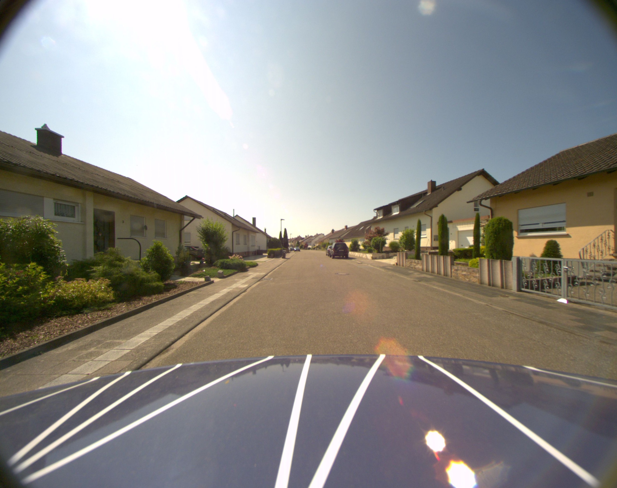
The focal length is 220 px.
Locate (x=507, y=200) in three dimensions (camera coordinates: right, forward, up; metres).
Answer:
(10.13, 11.12, 2.37)

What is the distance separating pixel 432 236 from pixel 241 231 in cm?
2271

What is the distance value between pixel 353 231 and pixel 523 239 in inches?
1699

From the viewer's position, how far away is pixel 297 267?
16.0 meters

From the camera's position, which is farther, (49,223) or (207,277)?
(207,277)

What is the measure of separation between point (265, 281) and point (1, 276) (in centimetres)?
733

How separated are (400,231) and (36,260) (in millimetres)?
28208

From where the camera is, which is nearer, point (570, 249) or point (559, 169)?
point (570, 249)

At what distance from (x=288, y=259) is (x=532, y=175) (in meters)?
21.0

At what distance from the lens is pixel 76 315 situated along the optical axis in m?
4.58

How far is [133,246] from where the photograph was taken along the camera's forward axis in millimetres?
11561

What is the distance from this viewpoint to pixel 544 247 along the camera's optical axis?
851 centimetres

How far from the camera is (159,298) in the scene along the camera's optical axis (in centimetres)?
640

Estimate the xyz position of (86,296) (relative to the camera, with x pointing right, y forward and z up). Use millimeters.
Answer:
(-5003, 4852, -1107)

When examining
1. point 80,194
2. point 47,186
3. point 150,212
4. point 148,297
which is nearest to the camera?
point 148,297

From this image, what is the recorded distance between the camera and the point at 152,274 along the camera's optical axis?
7.27m

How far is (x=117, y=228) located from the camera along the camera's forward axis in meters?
10.7

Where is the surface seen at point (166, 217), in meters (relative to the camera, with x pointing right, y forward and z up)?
(-9.39, 14.18, 1.88)

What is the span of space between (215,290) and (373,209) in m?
29.3

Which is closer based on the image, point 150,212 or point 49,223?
point 49,223

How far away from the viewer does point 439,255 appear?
1026 centimetres

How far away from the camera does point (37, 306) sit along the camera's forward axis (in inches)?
160

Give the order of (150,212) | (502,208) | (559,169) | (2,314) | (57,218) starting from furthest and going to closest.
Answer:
(150,212), (502,208), (559,169), (57,218), (2,314)
